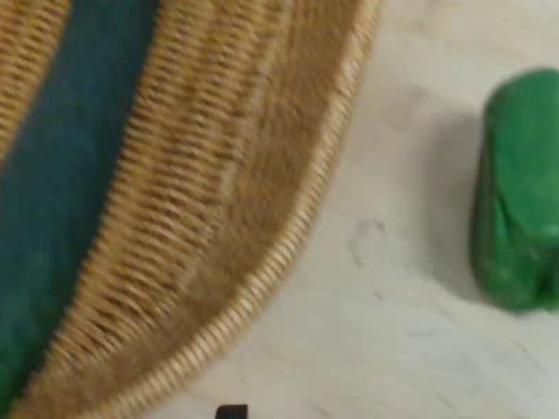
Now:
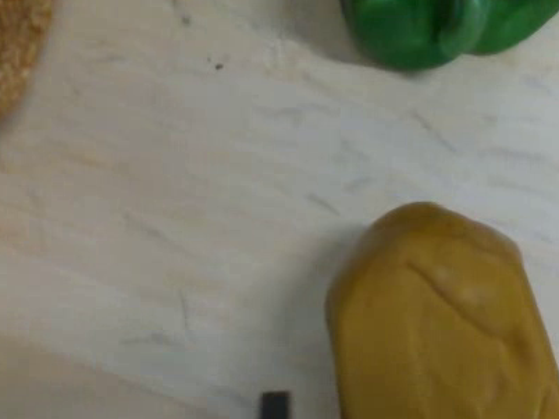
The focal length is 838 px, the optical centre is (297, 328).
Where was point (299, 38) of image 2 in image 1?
[437, 280]
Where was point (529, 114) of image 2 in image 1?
out of view
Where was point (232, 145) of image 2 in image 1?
[384, 354]
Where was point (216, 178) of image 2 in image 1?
[371, 377]
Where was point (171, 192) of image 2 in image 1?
[339, 384]
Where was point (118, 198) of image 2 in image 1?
[302, 384]
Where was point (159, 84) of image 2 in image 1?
[336, 305]
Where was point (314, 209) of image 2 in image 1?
[440, 406]
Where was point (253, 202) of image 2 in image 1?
[396, 396]
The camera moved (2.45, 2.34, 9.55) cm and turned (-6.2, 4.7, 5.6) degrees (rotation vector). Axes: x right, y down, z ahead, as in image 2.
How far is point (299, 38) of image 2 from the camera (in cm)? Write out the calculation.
In image 1: (437, 280)
Lens distortion: small
Without the rotation = (437, 280) rotated by (6.2, -4.7, -5.6) degrees = (359, 179)
Disparity in y = 179 - 38 = 141 px
Pixels from centre = 179 - 328 = -149 px
Depth = (focal length * move down - pixels from centre * move ahead) / disparity = (838 * 2.34 - (-149) * 9.55) / 141 = (1960.92 - (-1422.95)) / 141 = 3383.87 / 141 = 24.0 cm
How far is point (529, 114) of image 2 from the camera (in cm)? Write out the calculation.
In image 1: out of view, so can't triangulate
Depth ≈ 23.7 cm
